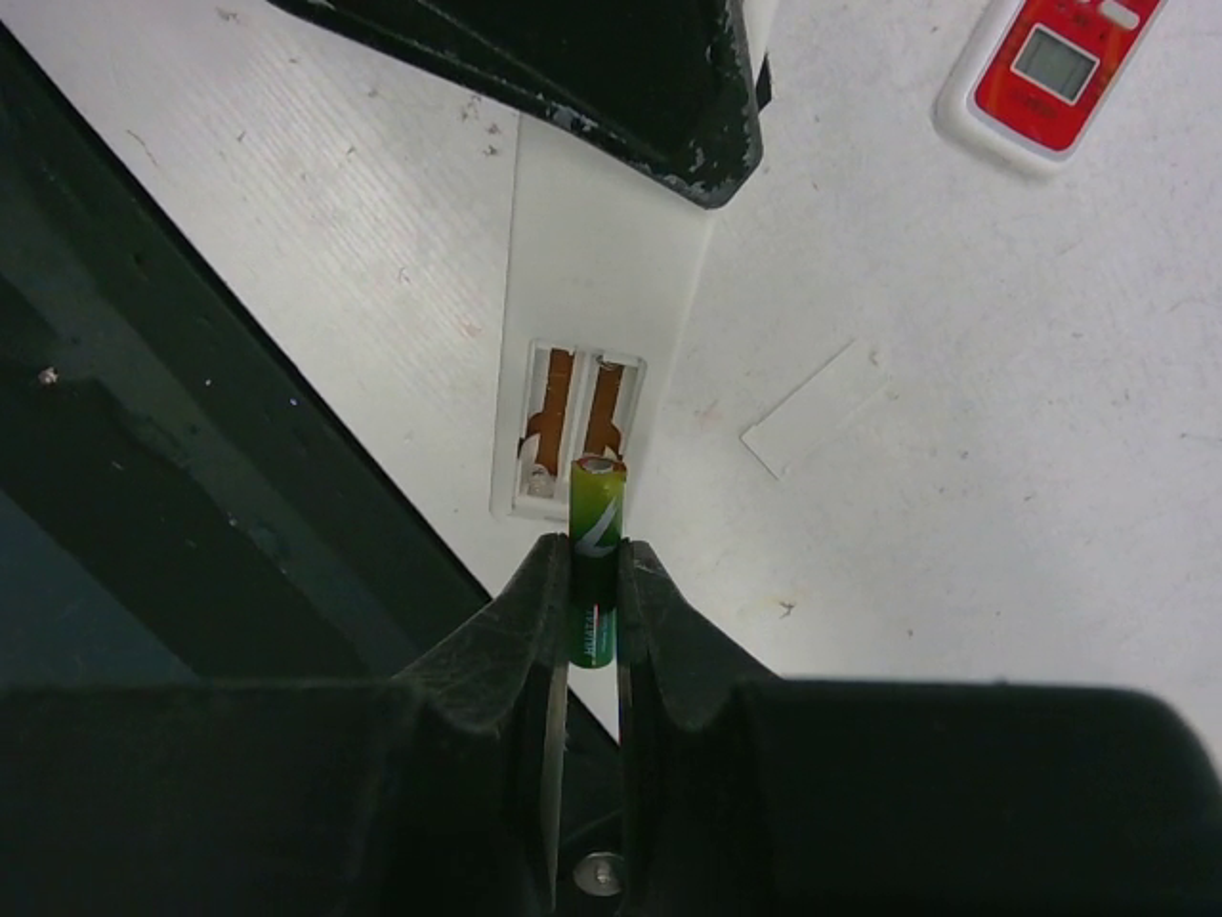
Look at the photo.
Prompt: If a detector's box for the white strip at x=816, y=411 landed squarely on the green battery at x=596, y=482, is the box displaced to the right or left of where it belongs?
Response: Left.

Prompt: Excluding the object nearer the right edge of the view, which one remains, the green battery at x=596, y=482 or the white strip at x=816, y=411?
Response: The green battery.

